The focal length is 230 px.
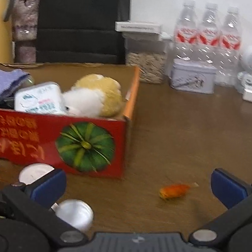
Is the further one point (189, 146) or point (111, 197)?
point (189, 146)

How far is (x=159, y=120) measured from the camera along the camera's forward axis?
36.2 centimetres

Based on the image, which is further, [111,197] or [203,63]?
[203,63]

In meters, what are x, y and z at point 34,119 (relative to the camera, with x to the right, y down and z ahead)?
(-0.087, -0.006, 0.203)

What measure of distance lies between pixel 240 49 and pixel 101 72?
39.0cm

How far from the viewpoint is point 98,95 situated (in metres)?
0.32

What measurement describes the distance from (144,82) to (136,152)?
11.67 inches

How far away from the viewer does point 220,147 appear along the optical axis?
0.970ft

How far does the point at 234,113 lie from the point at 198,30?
0.858ft

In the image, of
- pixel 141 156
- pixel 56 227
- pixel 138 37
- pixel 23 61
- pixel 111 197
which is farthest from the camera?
pixel 23 61

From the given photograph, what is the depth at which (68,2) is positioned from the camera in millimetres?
474

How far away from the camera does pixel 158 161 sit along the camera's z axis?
0.869ft

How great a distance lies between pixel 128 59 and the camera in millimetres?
535

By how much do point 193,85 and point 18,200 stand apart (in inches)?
19.35

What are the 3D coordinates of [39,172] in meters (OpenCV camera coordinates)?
(-0.088, 0.048, 0.218)

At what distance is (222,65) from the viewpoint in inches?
21.64

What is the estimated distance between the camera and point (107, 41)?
1.641 ft
